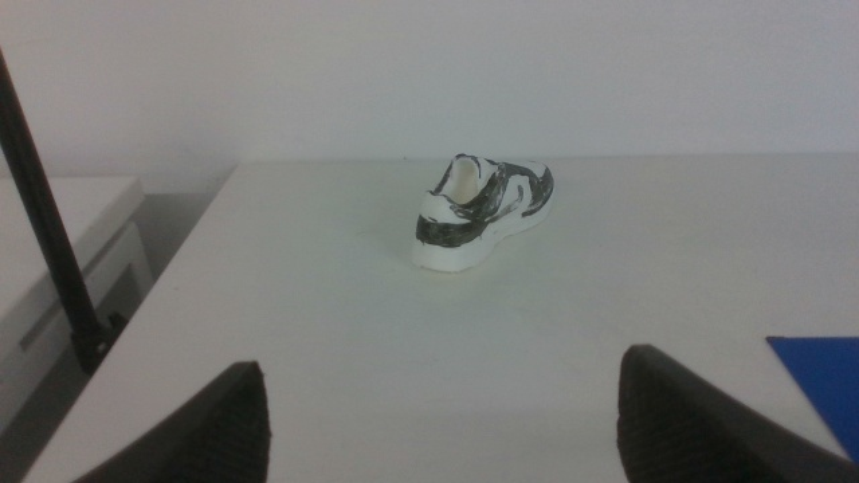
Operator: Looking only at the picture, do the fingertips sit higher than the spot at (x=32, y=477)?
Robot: Yes.
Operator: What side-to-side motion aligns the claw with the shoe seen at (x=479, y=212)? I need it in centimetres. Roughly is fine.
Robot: The left/right gap between the gripper fingers and the shoe seen at (x=479, y=212) measures 3 centimetres right.
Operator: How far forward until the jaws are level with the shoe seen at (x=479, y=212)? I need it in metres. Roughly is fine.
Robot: Looking down the gripper's axis, the fingertips are behind the shoe seen at (x=479, y=212) by 0.32 metres.
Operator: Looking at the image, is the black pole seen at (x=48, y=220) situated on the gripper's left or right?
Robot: For alignment with the black pole seen at (x=48, y=220), the direction of travel is left.
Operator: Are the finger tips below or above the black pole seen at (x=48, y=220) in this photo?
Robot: In the photo, the finger tips are below the black pole seen at (x=48, y=220).
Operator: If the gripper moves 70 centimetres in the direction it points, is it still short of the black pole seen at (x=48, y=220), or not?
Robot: no
